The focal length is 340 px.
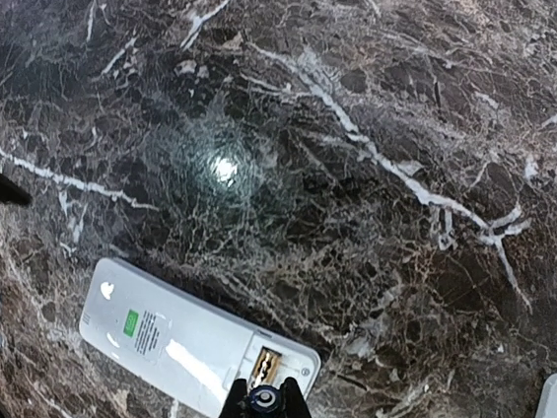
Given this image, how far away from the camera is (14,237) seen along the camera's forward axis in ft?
0.72

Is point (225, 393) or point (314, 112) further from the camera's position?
point (314, 112)

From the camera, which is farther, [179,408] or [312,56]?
[312,56]

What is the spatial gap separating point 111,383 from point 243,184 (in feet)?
0.50

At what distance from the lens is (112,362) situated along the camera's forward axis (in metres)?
0.18

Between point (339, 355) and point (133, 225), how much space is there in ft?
0.47

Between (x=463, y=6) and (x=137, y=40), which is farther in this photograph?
(x=137, y=40)

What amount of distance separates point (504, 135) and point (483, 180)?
0.03m

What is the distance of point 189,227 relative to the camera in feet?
0.61

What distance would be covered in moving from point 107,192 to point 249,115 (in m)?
0.11

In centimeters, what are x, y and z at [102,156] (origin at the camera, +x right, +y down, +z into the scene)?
(-12.2, -3.8, 21.1)

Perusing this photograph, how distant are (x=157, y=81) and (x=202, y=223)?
0.11 metres

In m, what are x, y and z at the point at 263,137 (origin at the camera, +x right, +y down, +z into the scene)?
(-0.008, -0.040, 0.189)

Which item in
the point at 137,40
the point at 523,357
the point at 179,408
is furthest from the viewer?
the point at 137,40

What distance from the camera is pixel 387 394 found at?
0.489ft

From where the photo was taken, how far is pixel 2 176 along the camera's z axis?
0.296 feet

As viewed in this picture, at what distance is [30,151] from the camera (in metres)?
0.23

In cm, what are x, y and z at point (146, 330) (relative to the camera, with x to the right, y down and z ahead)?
(-7.0, 6.5, 16.2)

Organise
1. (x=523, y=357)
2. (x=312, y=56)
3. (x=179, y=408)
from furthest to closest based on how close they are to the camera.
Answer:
1. (x=312, y=56)
2. (x=179, y=408)
3. (x=523, y=357)

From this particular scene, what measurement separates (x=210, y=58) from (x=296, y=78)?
0.06 meters

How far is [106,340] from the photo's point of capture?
0.17 metres

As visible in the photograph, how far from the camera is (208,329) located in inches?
6.17

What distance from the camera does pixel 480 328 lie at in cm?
14.6
